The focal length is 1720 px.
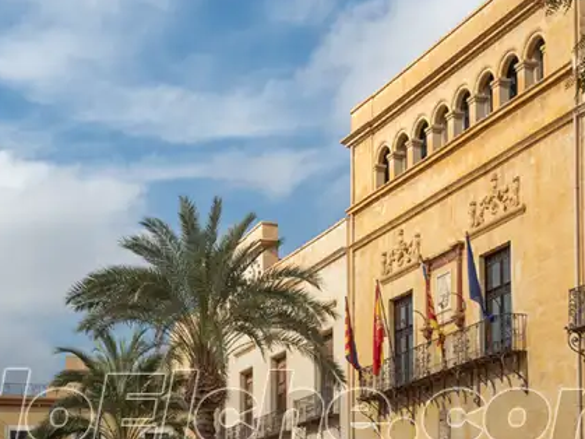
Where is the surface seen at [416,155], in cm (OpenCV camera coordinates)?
(333, -170, 4652)

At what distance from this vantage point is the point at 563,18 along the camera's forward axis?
37847 millimetres

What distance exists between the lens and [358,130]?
50311 mm

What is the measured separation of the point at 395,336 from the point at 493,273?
20.1 ft

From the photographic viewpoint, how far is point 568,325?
36.8m

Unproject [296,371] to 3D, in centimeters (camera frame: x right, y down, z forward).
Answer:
(13, 480, 5451)

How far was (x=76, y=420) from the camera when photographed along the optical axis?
163ft

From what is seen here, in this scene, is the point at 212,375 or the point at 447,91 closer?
the point at 212,375

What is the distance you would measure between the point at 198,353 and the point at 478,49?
11105 mm

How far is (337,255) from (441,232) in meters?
7.89

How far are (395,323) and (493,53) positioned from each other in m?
8.75

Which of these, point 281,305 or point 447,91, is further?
point 447,91

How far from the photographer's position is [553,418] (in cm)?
3768

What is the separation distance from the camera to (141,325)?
37.9 m

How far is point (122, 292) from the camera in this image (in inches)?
1438

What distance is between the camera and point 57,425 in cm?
5022

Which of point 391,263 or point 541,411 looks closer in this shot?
point 541,411

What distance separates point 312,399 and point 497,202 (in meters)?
13.1

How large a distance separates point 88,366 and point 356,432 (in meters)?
7.93

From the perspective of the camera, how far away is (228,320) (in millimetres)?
37099

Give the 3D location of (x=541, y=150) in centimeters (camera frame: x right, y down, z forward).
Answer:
(556, -154, 3895)
